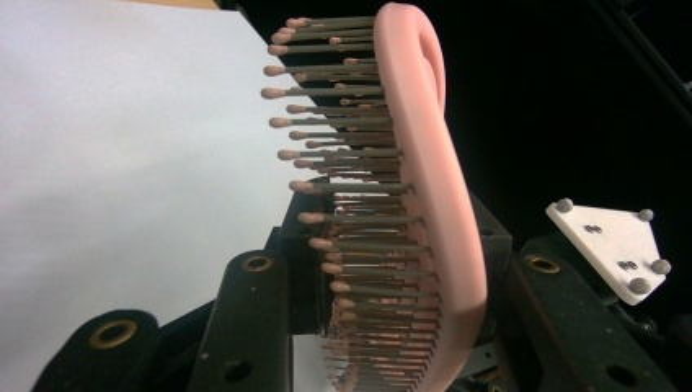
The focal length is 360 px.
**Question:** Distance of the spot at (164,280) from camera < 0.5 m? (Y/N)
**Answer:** Y.

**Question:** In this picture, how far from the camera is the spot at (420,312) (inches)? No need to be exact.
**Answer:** The camera is 3 in from the spot at (420,312).

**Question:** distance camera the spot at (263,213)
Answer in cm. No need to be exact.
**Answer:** That's 31 cm.

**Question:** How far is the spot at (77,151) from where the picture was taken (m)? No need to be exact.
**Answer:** Depth: 0.23 m.

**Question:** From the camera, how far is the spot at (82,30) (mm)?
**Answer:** The depth is 286 mm.

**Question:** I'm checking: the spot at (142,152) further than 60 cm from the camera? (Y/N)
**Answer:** N.

